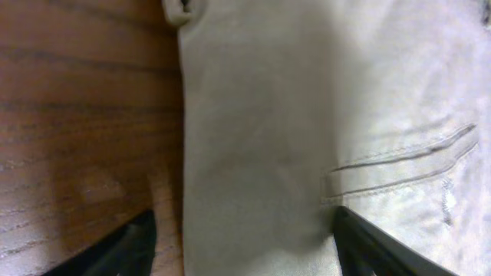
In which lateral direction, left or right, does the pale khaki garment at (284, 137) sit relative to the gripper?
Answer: right
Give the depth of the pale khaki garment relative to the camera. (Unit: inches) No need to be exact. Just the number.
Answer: 4
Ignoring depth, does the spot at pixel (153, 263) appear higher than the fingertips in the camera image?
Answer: no
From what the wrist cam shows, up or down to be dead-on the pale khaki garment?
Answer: up
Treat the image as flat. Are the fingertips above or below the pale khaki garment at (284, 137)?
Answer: below
